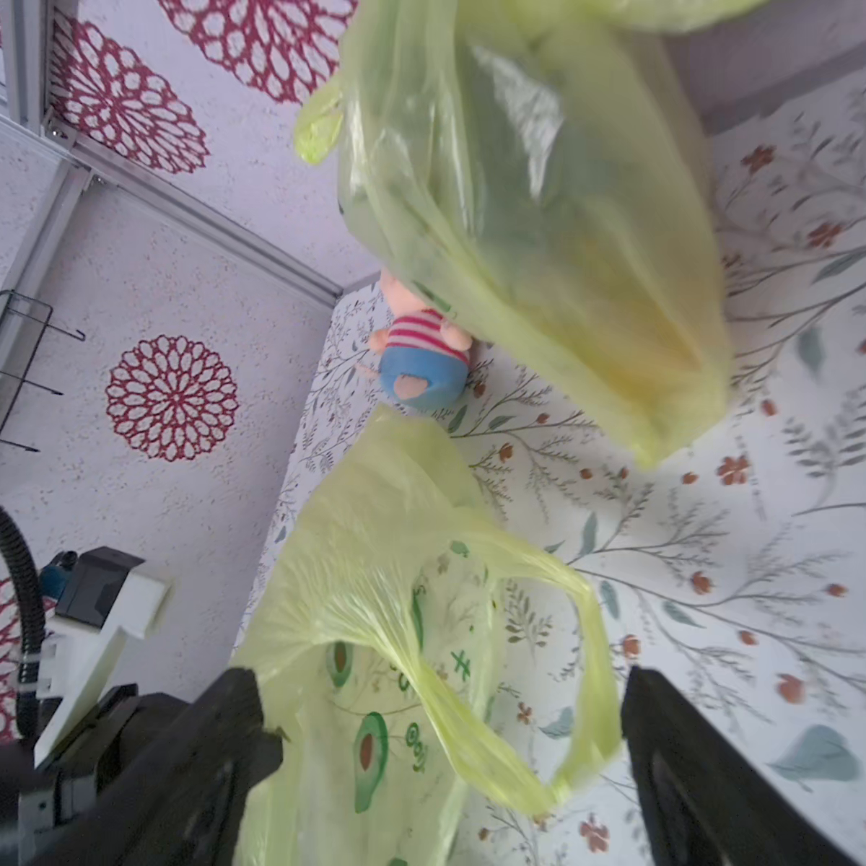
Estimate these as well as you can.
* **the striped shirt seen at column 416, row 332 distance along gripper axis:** 35.8 centimeters
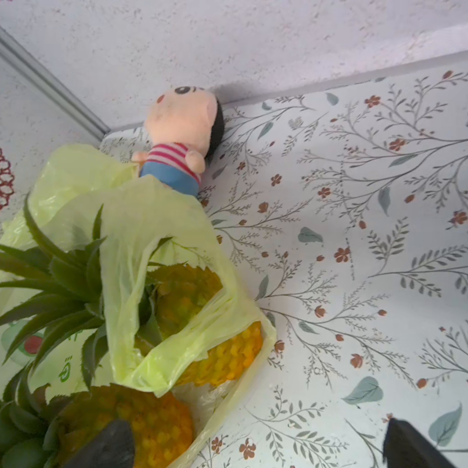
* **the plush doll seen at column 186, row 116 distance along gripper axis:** 39.3 centimeters
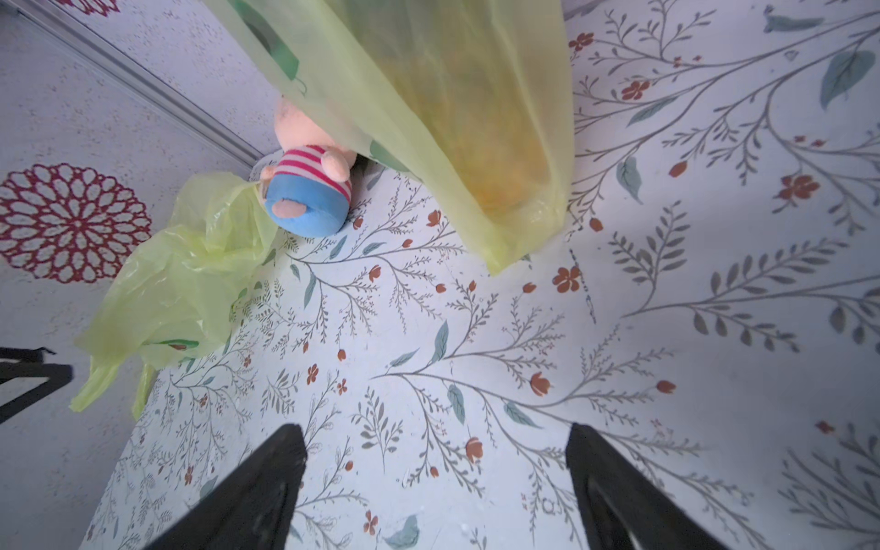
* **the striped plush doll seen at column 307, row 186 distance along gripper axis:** 23.7 centimeters
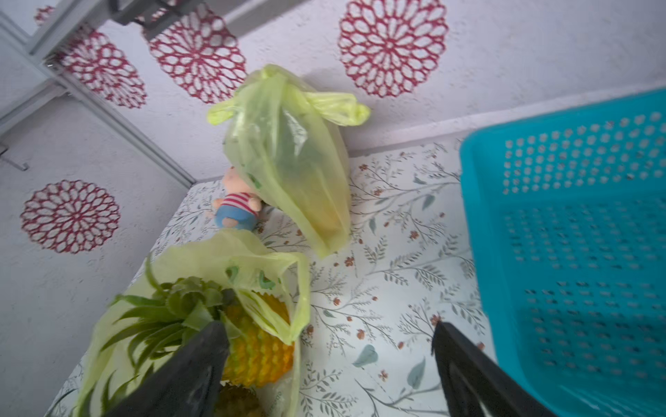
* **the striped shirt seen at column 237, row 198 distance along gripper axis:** 37.8 centimeters
